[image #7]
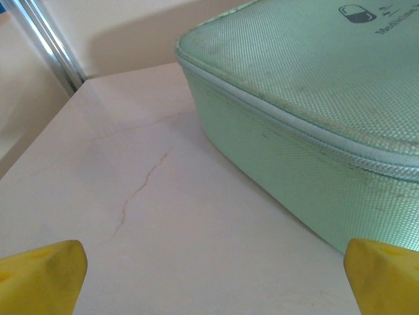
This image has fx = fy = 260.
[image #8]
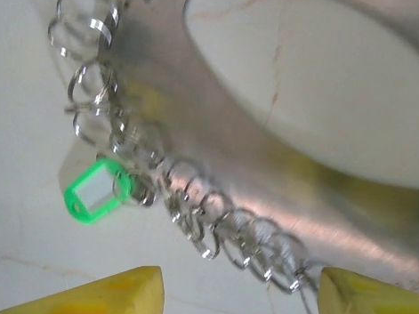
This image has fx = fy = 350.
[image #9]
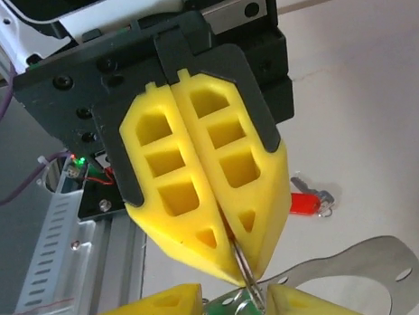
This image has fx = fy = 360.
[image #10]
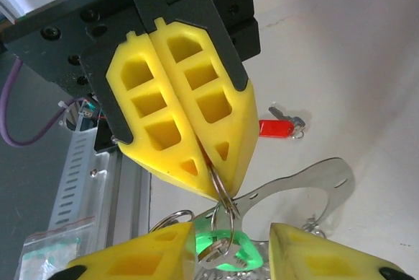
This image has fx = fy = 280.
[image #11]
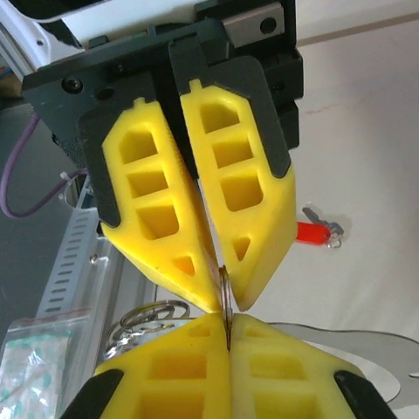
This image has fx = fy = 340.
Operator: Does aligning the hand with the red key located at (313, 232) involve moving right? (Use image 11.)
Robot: Yes
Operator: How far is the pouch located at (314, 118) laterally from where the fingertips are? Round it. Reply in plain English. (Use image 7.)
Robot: 4 cm to the right to line up with the pouch located at (314, 118).
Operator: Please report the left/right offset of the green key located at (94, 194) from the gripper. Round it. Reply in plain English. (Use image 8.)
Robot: Roughly 7 cm to the left for the green key located at (94, 194).
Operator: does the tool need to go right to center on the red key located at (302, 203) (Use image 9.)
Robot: Yes
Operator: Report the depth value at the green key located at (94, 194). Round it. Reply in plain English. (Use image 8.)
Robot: Depth: 17 cm.
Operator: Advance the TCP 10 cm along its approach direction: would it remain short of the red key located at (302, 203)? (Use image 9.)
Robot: Yes
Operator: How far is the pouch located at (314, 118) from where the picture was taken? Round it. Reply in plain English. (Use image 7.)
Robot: Around 11 cm.
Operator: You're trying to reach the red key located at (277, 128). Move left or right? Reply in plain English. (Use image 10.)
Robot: Right, as far as I can tell.
